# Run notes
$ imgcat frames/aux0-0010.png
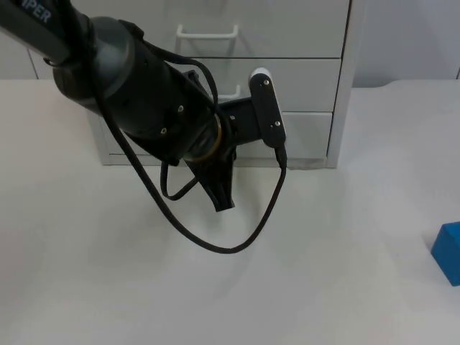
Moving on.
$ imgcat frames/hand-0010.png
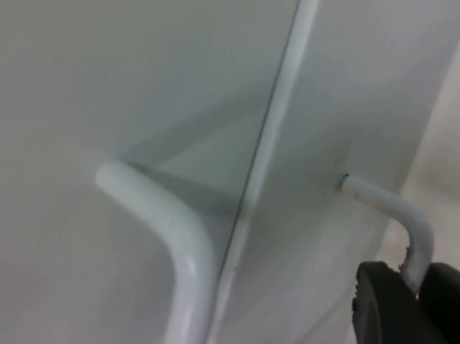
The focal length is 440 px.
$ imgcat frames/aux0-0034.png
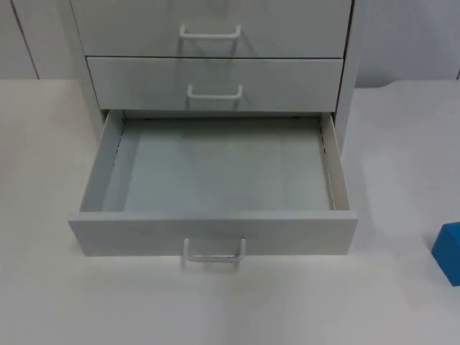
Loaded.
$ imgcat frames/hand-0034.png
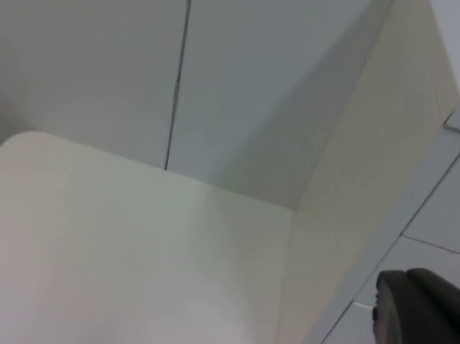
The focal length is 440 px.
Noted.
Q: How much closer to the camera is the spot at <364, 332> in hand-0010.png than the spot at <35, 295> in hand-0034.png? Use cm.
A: 35.7 cm
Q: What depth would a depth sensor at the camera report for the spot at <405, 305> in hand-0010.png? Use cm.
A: Approx. 9.5 cm
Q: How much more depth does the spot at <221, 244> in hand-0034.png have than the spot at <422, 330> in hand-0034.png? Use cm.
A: Approx. 48.7 cm
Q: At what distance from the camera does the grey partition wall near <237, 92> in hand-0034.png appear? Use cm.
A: Approx. 53.7 cm
